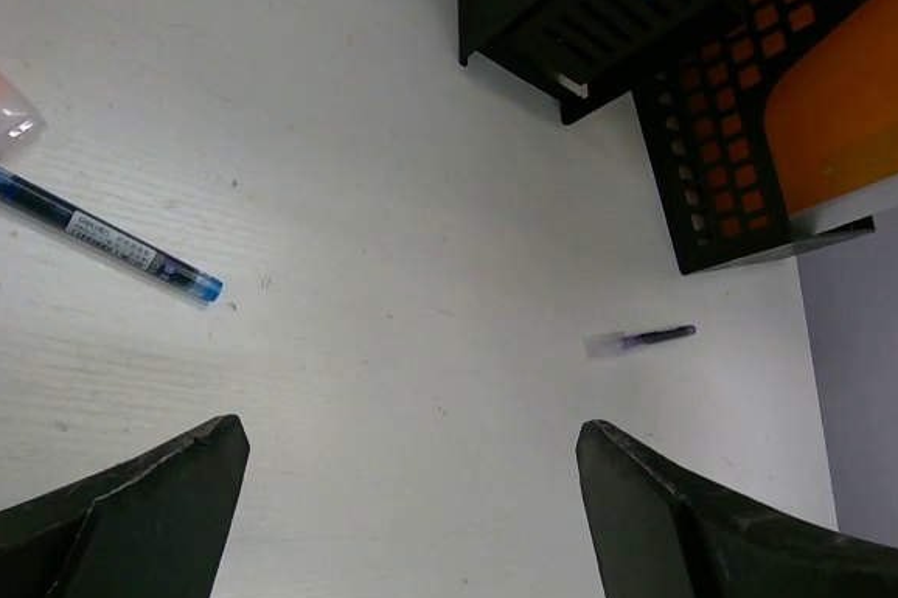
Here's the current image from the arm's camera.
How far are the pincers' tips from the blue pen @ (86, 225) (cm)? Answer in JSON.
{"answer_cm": 15.2}
